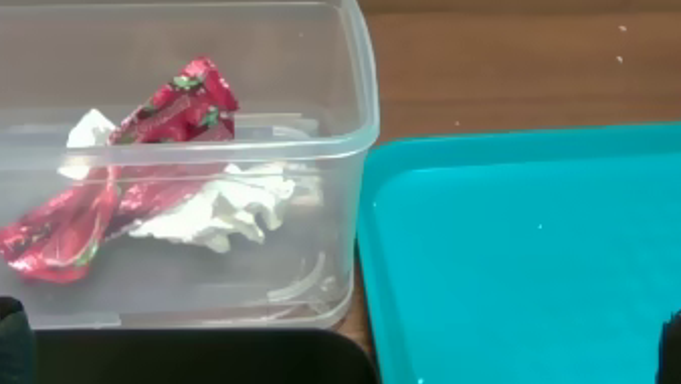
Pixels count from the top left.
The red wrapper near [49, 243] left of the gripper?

yes

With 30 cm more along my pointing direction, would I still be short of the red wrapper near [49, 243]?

no

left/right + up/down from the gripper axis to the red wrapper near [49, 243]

12.3 cm left; 9.9 cm down

